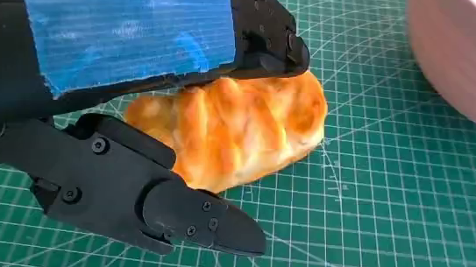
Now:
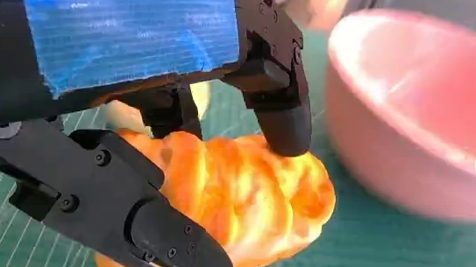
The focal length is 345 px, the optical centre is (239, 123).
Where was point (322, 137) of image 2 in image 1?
[401, 49]
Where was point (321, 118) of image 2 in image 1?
[402, 25]
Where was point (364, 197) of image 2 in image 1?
[448, 119]
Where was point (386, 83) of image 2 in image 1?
out of view
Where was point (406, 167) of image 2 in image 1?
out of view
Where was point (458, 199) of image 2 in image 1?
out of view
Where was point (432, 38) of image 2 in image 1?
out of view
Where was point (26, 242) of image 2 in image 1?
hidden
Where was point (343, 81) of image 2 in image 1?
out of view
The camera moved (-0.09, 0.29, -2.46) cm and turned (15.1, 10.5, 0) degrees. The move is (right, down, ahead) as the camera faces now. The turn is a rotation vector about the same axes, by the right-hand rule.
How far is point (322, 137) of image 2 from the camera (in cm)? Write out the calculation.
Same point in image 1: (401, 49)
Lens distortion: small
With the camera's turn undone = (401, 49) rotated by (-15.1, -10.5, 0) degrees = (327, 143)
Shift in y = 143 − 137 = 6 px, too small to triangulate
Depth ≈ 32.1 cm
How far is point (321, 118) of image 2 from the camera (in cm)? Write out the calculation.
Same point in image 1: (402, 25)
Lens distortion: small
With the camera's turn undone = (402, 25) rotated by (-15.1, -10.5, 0) degrees = (325, 122)
Shift in x = 325 − 321 = 4 px, too small to triangulate
Depth ≈ 34.1 cm
